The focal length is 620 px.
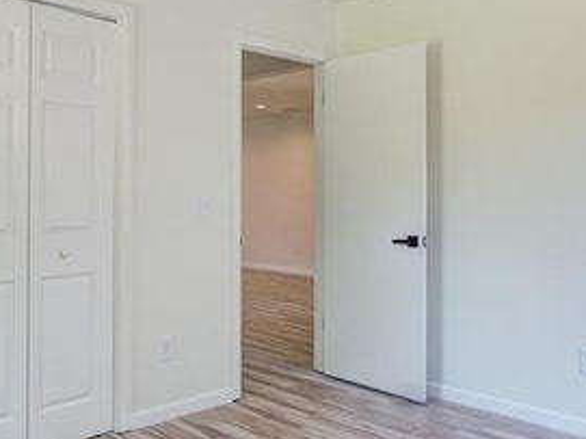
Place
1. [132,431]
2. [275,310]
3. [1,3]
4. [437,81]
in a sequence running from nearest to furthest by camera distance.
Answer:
[1,3]
[132,431]
[437,81]
[275,310]

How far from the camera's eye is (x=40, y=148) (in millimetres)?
2728

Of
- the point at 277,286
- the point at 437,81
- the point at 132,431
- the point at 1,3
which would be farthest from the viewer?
the point at 277,286

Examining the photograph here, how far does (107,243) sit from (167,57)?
1.01 metres

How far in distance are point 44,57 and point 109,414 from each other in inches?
68.3

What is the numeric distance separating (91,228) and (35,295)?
40 cm

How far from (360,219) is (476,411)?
1.26 metres

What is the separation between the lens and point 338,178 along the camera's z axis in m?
4.03

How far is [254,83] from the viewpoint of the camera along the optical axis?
6900 mm

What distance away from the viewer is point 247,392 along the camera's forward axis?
12.4 ft

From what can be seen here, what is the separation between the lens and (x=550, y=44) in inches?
129

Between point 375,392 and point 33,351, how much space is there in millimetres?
2019

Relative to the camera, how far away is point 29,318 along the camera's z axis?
2.75 metres

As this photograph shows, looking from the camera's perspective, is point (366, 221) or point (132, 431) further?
point (366, 221)

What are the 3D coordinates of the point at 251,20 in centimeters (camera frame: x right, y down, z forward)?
(-25, -117, 360)

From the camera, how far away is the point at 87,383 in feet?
9.76

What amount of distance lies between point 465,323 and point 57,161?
238 centimetres

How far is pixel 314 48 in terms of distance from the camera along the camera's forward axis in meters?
4.00

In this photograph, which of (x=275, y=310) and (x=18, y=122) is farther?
(x=275, y=310)

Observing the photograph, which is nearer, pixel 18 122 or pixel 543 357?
pixel 18 122

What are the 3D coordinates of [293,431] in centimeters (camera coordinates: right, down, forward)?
(-1, 106, 319)

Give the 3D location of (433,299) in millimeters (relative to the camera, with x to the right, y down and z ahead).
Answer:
(817, 465, 3779)

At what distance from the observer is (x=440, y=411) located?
3547 mm
